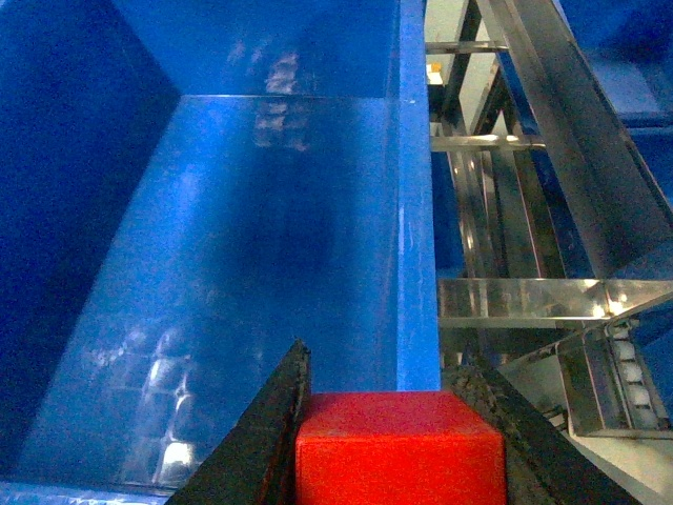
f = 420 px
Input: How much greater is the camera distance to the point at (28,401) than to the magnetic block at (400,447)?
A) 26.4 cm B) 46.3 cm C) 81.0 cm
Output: A
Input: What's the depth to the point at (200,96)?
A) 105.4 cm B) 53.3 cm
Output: B
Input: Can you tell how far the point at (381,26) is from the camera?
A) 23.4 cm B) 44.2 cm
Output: B
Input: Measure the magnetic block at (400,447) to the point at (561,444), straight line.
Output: 2.6 cm.
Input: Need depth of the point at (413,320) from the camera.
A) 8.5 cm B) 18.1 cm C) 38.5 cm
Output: B
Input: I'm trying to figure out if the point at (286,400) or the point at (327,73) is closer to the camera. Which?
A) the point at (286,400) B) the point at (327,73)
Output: A
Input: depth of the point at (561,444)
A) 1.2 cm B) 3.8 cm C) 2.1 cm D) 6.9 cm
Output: D
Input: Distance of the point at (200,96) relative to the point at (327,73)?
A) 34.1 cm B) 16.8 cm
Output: B
